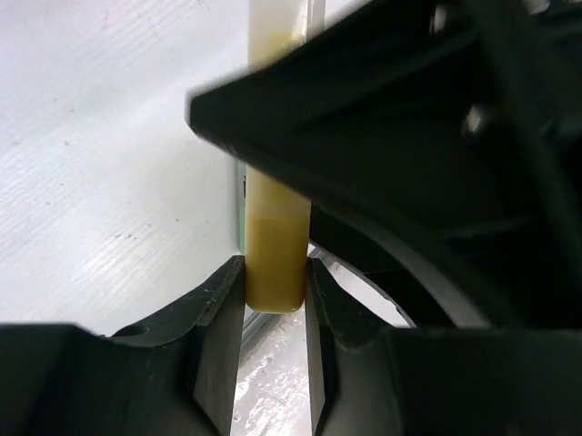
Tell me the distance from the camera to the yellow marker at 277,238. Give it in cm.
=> 12.4
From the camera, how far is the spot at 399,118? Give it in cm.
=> 8.5
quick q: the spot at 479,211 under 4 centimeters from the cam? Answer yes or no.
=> No
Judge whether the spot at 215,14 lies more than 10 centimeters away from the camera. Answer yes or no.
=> Yes
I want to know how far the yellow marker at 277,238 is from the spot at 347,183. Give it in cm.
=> 4.8
